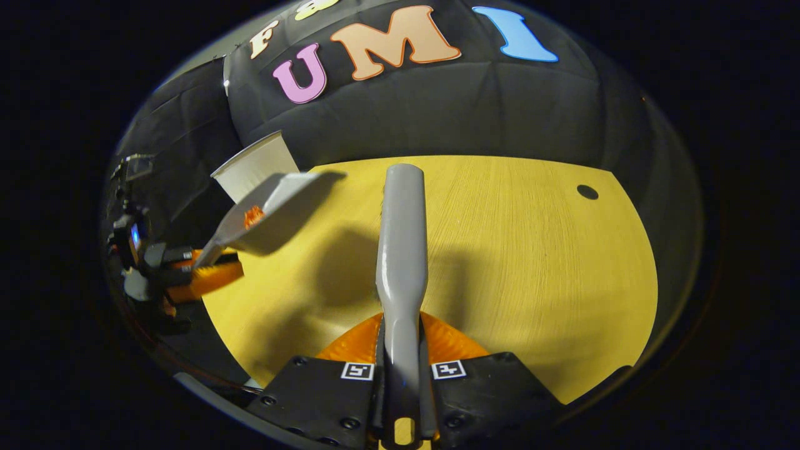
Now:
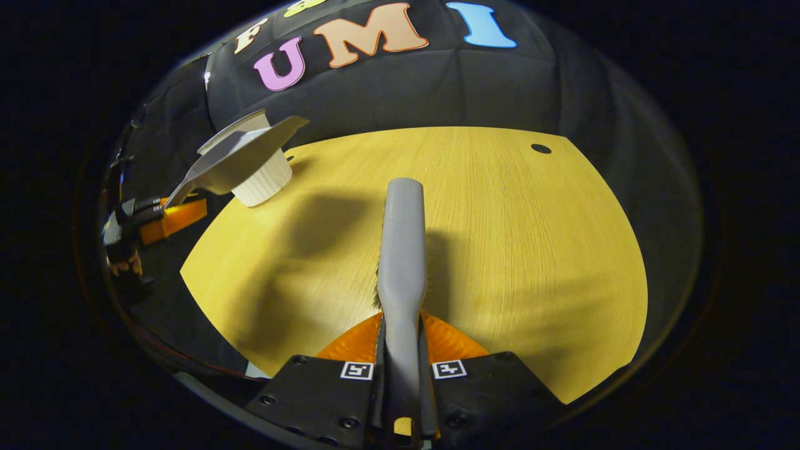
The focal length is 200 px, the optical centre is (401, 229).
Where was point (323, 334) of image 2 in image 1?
hidden
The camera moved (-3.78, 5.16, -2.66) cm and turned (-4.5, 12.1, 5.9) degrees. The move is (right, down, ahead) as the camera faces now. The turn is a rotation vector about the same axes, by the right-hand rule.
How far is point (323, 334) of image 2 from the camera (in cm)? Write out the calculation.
Same point in image 1: hidden, so can't triangulate
Estimated depth ≈ 16.7 cm
